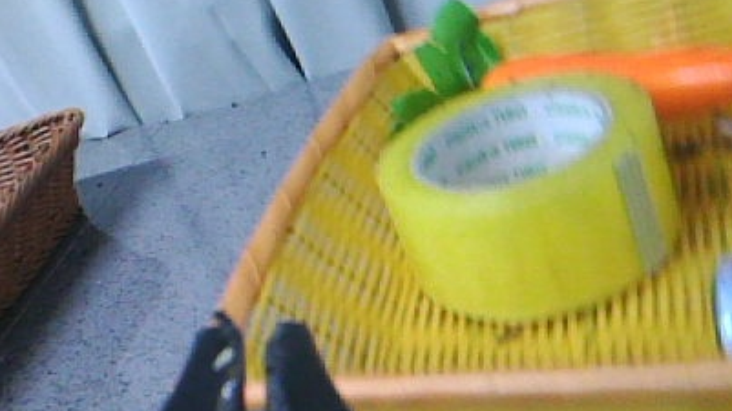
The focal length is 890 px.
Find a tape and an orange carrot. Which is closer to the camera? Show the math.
Tape: pixel (530, 190), depth ≈ 32.6 cm
Orange carrot: pixel (696, 81), depth ≈ 36.8 cm
Compare the depths: 32.6 < 36.8
Closer: tape
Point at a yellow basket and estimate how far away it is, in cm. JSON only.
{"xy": [623, 382], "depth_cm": 21.5}
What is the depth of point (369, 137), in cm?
45.2
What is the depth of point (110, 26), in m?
0.75
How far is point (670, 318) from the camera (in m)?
0.32
